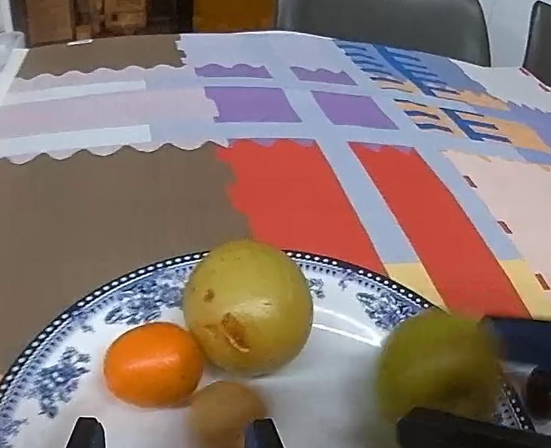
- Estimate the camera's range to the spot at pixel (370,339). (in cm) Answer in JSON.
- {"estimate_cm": 19.6}
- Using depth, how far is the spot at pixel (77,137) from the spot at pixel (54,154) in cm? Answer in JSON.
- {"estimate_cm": 2.6}
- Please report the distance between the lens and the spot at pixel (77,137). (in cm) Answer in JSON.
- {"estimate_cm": 30.0}
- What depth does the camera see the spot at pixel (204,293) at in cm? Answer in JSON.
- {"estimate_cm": 15.4}
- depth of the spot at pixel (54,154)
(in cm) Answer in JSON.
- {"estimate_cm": 28.0}
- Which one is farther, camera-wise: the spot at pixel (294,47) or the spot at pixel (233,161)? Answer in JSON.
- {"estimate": "spot at pixel (294,47)"}
